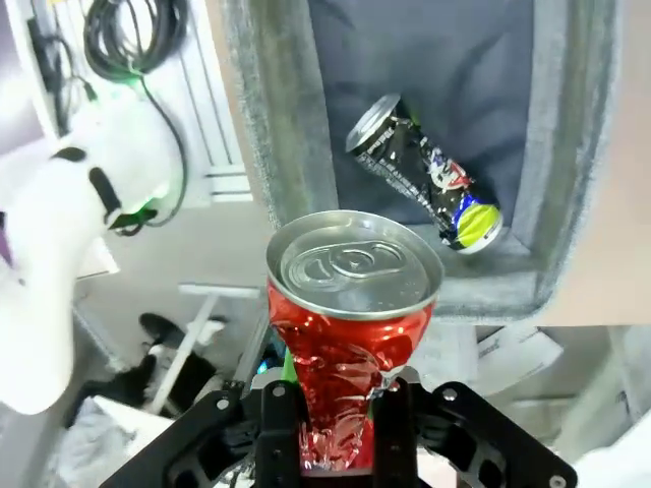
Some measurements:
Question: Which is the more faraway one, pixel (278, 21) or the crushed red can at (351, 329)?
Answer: Pixel (278, 21)

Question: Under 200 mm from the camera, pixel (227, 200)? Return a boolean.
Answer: False

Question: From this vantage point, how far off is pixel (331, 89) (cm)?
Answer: 26.4 cm

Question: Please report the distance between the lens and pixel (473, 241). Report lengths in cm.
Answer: 26.6 cm

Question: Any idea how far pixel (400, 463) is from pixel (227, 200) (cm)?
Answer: 49.6 cm

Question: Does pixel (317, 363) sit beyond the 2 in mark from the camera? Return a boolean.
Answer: True

